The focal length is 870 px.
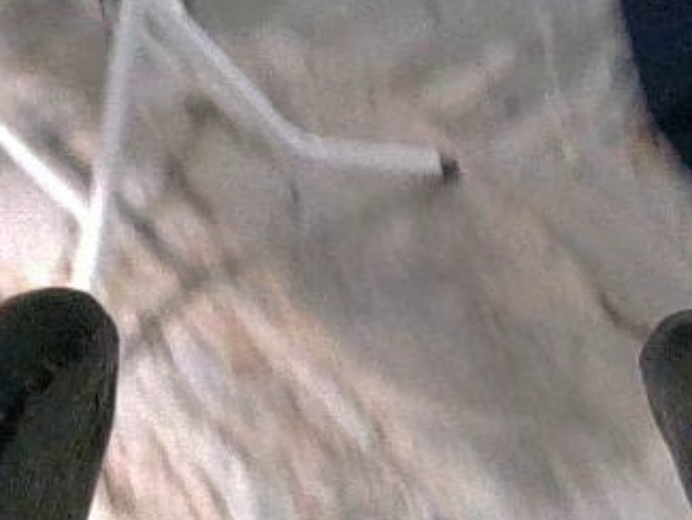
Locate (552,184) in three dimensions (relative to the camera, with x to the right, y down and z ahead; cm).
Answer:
(25.4, -9.2, 106.8)

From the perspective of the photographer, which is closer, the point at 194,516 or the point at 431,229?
the point at 194,516

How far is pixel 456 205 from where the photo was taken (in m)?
1.05

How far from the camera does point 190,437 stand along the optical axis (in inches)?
34.22

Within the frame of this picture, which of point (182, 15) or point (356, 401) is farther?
point (356, 401)

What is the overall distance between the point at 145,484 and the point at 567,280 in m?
0.50

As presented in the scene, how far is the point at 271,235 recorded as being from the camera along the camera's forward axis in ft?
3.39

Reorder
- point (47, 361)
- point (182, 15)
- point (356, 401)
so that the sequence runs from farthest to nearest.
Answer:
point (356, 401) → point (182, 15) → point (47, 361)

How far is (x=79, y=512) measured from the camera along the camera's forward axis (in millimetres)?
89

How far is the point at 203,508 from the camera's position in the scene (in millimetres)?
820

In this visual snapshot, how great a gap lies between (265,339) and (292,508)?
7.71 inches

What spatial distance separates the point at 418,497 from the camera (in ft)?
2.69

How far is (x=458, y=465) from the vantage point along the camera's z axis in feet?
2.75

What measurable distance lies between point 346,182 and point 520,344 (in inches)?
12.15

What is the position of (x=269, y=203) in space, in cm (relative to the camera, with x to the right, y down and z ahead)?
(-9.2, -6.8, 106.6)

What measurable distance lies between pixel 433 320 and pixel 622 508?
271mm

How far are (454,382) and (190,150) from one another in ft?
1.57

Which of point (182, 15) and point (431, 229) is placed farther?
point (431, 229)

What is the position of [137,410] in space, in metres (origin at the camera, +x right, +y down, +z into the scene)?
(-0.214, 0.155, 0.892)

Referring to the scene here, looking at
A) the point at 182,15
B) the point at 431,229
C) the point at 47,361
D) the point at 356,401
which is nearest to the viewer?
the point at 47,361

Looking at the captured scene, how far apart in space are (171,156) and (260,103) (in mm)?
278

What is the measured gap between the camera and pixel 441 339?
926 mm

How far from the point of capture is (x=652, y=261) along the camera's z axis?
0.98m
